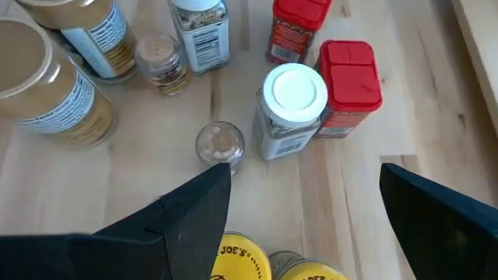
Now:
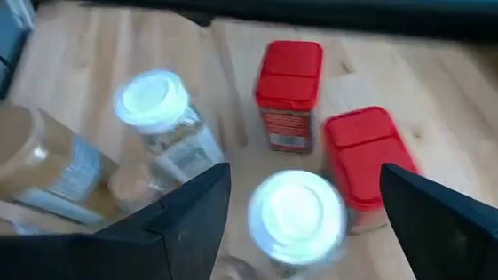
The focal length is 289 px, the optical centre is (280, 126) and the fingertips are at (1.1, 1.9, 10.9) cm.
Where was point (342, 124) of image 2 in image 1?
[337, 47]
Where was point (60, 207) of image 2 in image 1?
[89, 51]
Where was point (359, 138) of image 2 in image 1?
[347, 60]
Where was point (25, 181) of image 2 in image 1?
[73, 15]
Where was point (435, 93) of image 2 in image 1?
[406, 54]
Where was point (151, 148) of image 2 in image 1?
[182, 24]
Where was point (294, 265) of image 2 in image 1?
[287, 123]
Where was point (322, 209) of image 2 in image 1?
[316, 92]
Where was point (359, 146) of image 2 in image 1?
[346, 66]
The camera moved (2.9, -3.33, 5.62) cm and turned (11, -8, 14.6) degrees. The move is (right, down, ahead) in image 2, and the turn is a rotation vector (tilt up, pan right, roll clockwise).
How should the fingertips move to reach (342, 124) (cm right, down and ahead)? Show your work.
In image 1: (337, 47)
Lens distortion: small
With the camera's turn undone = (337, 47) rotated by (-11, 8, -14.6) degrees = (362, 86)
Parallax in y = 86 − 124 = -38 px
Pixels from centre = 86 − 126 = -40 px
Depth = (focal length × move down − pixels from centre × move ahead) ÷ parallax = (289 × (-3.33) − (-40) × 5.62) ÷ (-38) = (-962.37 − (-224.8)) ÷ (-38) = -737.57 ÷ (-38) = 19.4 cm
Right of the camera = (x − centre x) × depth ÷ focal length = (342 − 280) × 19.4 ÷ 289 = 4.2 cm
Down from the camera = (y − centre y) × depth ÷ focal length = (124 − 126) × 19.4 ÷ 289 = -0.1 cm
From the fingertips = (right, down, depth) − fingertips = (4.2, -0.1, 19.4) − (1.1, 1.9, 10.9) = (3.1, -2.0, 8.5) cm
Would the fingertips close on that exact spot? no
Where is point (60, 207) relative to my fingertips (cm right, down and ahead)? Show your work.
In image 1: (89, 51)
Lens distortion: small
With the camera's turn undone = (89, 51) rotated by (-11, 8, -14.6) degrees = (140, 152)
Parallax in x = 140 − 60 = 80 px
Pixels from centre = 140 − 280 = -140 px
Depth = (focal length × move right − pixels from centre × move ahead) ÷ parallax = (289 × 2.9 − (-140) × 5.62) ÷ 80 = (838.1 − (-786.8)) ÷ 80 = 1624.9 ÷ 80 = 20.3 cm
Right of the camera = (x − centre x) × depth ÷ focal length = (60 − 280) × 20.3 ÷ 289 = -15.5 cm
Down from the camera = (y − centre y) × depth ÷ focal length = (207 − 126) × 20.3 ÷ 289 = 5.7 cm
From the fingertips = (right, down, depth) − fingertips = (-15.5, 5.7, 20.3) − (1.1, 1.9, 10.9) = (-16.6, 3.8, 9.4) cm
Would the fingertips close on that exact spot? no
